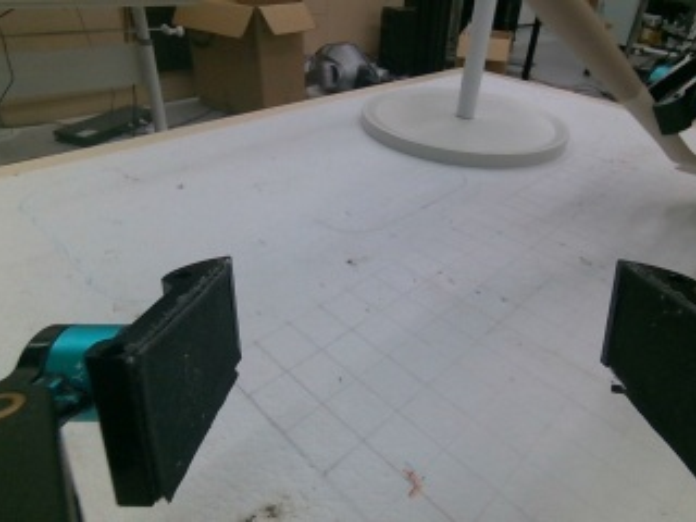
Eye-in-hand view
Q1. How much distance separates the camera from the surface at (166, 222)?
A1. 31.1 cm

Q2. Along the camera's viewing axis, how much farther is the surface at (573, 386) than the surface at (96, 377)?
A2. 13.9 cm

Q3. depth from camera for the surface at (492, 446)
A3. 18.0 cm

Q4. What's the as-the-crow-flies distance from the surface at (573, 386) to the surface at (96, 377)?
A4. 19.8 cm

